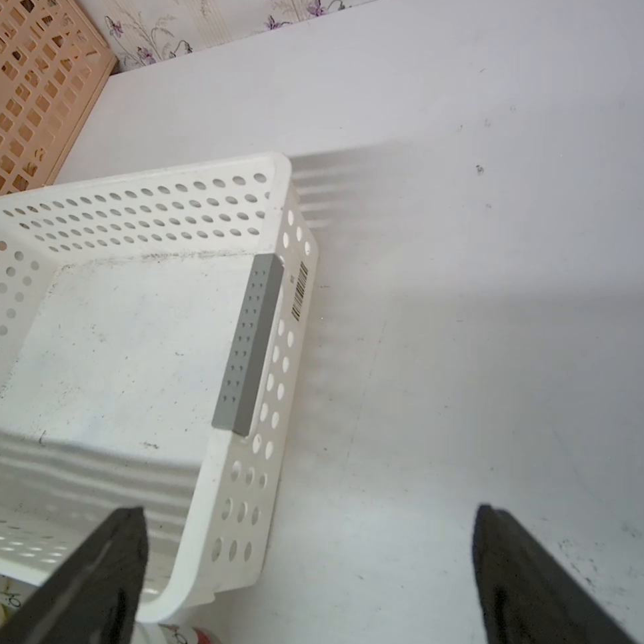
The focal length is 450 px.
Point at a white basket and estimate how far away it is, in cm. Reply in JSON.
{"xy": [98, 365], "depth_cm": 34.7}
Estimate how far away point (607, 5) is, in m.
0.328
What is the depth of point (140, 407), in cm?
31.2
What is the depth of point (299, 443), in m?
0.258
